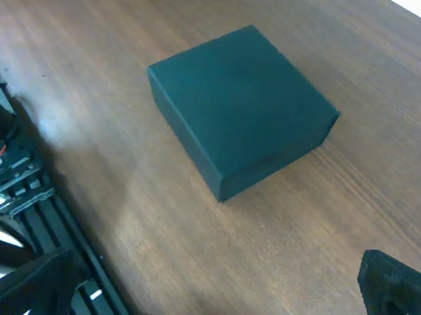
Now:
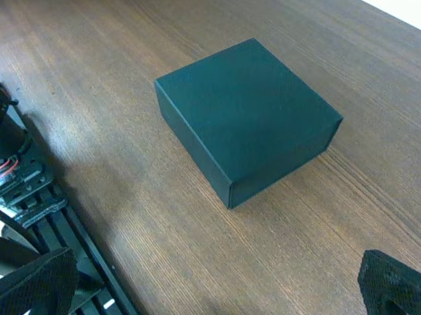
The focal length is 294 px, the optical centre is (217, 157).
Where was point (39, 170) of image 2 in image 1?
[27, 156]
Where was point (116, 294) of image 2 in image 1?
[102, 285]
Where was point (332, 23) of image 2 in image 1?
[336, 11]
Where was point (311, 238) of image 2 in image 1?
[301, 235]
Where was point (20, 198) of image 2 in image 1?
[7, 184]
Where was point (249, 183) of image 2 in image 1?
[241, 178]
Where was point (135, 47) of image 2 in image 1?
[130, 29]
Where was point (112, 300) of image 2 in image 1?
[99, 290]
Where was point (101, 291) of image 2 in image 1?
[88, 281]
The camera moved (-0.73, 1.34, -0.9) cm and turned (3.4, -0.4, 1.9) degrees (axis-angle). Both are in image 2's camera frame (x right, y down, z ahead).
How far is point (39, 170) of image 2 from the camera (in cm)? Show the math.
In image 1: (27, 156)
Lens distortion: small
Corrected for the turn = (27, 156) rotated by (-3.4, 0.4, -1.9) degrees = (30, 180)
Parallax in y = 180 − 170 = 10 px
Pixels from centre = 180 − 157 = 23 px
Depth = (focal length × move down − pixels from centre × move ahead) ÷ parallax = (294 × 1.34 − 23 × (-0.9)) ÷ 10 = (393.96 − (-20.7)) ÷ 10 = 414.66 ÷ 10 = 41.5 cm
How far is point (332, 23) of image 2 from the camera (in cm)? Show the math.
In image 1: (336, 11)
Lens distortion: small
Corrected for the turn = (336, 11) rotated by (-3.4, 0.4, -1.9) degrees = (331, 28)
Parallax in y = 28 − 23 = 5 px, too small to triangulate
Depth by eye ≈ 63.3 cm
